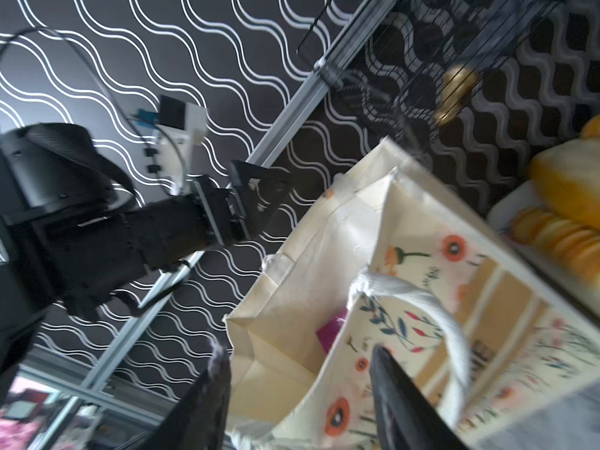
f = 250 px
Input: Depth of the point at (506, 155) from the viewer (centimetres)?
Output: Around 42.1 cm.
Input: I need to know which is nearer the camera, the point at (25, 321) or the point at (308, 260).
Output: Should be the point at (25, 321).
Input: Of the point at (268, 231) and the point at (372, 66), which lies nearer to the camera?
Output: It looks like the point at (372, 66) is nearer.
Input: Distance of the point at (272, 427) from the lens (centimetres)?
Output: About 20.5 cm.
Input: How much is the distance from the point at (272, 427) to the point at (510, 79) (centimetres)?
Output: Just about 52.3 cm.
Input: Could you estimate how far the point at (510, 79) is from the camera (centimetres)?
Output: Estimated at 37.3 cm.
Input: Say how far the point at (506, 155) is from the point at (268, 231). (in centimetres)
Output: roughly 42.2 cm
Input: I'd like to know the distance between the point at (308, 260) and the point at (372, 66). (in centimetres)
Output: Roughly 26.7 cm.
